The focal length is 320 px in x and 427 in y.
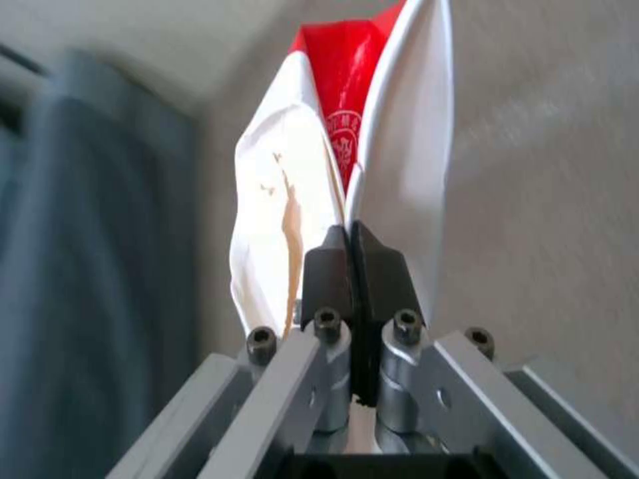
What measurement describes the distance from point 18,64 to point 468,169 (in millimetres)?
875

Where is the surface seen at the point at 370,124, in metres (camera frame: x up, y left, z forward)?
(0.037, -0.021, 0.139)

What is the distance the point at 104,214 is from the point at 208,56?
371 mm

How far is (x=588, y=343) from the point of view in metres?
0.286

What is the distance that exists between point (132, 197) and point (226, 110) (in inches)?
10.14

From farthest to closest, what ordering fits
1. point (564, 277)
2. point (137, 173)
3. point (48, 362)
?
point (137, 173) > point (48, 362) > point (564, 277)

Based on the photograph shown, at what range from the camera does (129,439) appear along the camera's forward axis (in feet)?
1.558

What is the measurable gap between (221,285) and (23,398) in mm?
313

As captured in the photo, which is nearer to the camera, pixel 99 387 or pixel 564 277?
pixel 564 277

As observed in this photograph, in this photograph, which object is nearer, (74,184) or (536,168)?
(536,168)

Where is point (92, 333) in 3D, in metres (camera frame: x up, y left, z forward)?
(-0.105, 0.340, 0.481)

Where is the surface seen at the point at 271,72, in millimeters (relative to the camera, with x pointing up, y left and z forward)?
(259, 103, 668)

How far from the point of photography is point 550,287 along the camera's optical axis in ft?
1.015

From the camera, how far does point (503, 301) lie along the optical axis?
33.4cm

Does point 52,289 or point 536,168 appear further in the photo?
point 52,289

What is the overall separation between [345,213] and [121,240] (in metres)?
0.550

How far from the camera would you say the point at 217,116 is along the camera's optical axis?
77.0 centimetres

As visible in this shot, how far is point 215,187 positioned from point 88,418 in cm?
40.0

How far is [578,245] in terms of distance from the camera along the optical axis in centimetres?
30.1

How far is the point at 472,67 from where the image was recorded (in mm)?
395

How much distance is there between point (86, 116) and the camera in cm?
59.1

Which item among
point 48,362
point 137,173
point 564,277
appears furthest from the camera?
point 137,173

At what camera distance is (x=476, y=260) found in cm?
35.6
